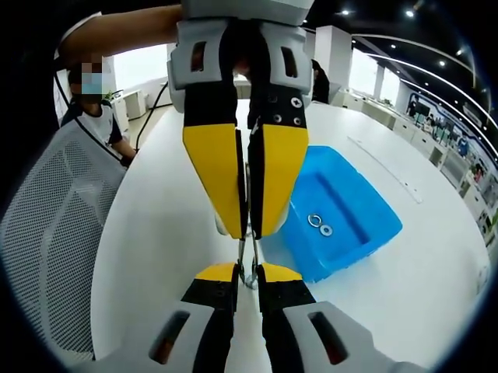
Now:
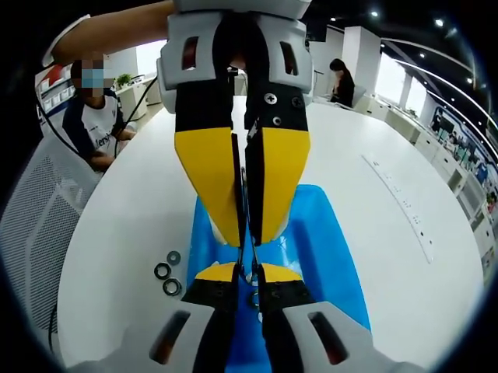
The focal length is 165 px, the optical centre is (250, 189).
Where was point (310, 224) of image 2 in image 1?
[329, 174]
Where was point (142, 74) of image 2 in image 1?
[121, 89]
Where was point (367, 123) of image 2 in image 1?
[346, 114]
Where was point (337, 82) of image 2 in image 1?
[313, 82]
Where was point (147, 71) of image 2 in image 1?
[126, 85]
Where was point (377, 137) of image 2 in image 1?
[356, 124]
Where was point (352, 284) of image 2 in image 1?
[370, 192]
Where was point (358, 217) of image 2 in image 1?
hidden
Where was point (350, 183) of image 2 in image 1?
[344, 154]
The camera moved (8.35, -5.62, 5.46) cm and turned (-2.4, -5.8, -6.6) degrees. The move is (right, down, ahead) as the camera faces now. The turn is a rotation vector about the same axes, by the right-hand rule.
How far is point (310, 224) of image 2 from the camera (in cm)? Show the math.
In image 1: (329, 174)
Lens distortion: too large to triangulate
Estimated depth ≈ 16.6 cm
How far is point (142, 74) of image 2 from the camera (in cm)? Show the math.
In image 1: (121, 89)
Lens distortion: too large to triangulate
Estimated depth ≈ 278.9 cm
